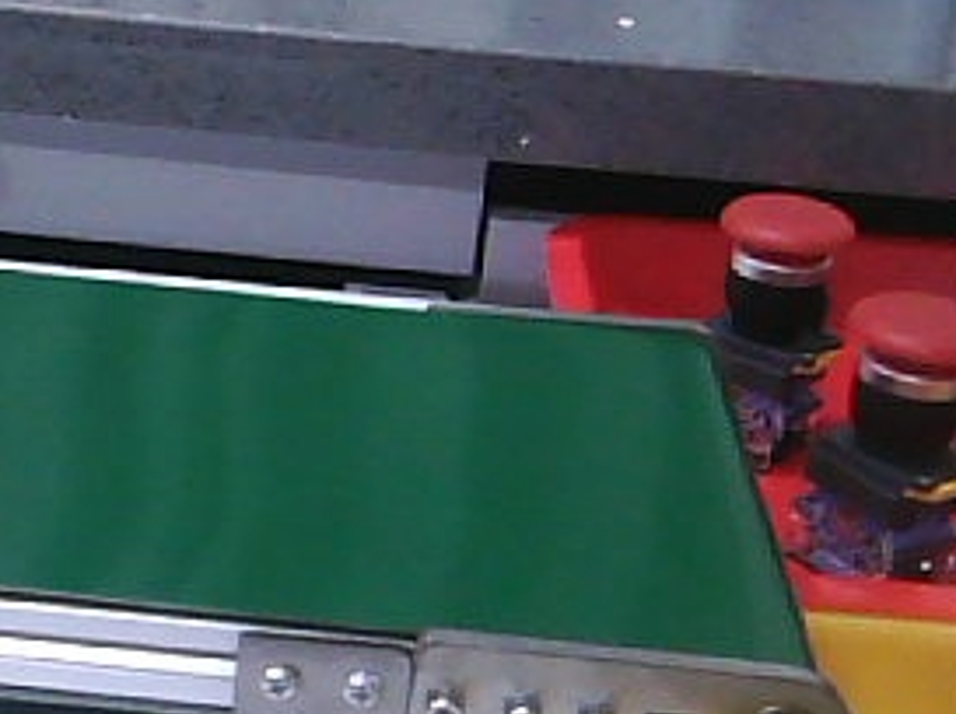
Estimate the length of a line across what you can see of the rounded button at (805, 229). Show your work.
Physical span: about 3.6 cm
Edges: (723, 229), (852, 229)
Span in the image = 852 - 723 = 129 px
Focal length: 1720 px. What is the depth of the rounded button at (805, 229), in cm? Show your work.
Distance = focal length * physical span / span in the image = 1720 * 3.6 / 129 = 48.0 cm
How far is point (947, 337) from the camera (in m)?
0.436
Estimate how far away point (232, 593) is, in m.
0.330
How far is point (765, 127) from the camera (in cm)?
58.3
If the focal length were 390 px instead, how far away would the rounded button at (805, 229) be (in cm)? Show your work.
Distance = focal length * physical span / span in the image = 390 * 3.6 / 129 = 10.9 cm
